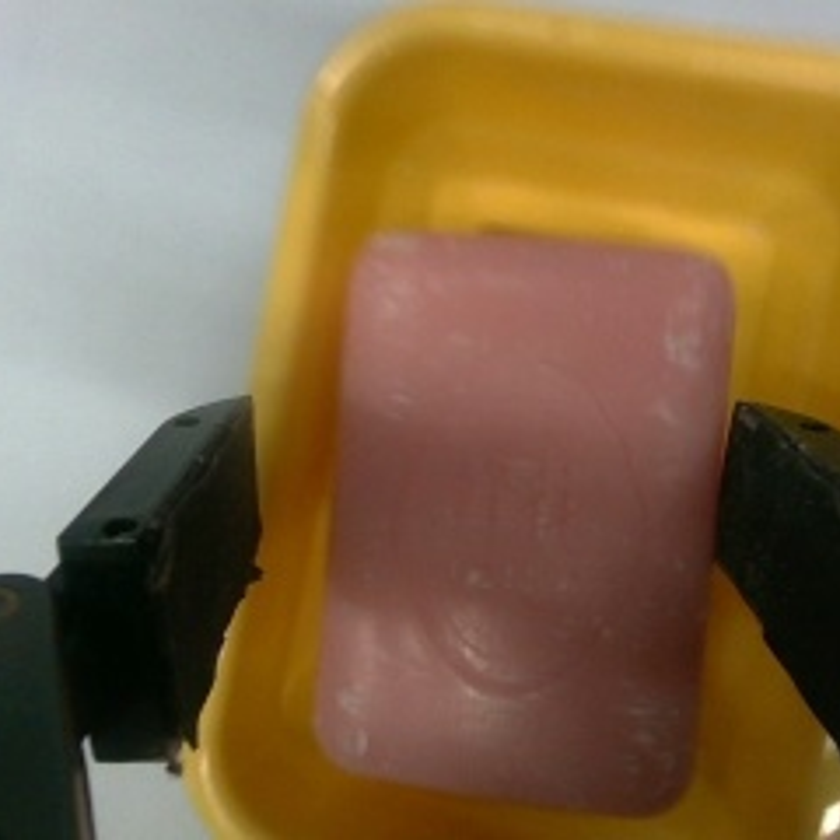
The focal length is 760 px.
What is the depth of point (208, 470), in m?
0.081
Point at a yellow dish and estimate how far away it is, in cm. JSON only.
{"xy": [771, 155], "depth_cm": 11.6}
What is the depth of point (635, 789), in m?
0.100
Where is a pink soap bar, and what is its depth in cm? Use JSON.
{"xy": [533, 358], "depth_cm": 10.0}
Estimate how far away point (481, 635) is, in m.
0.101
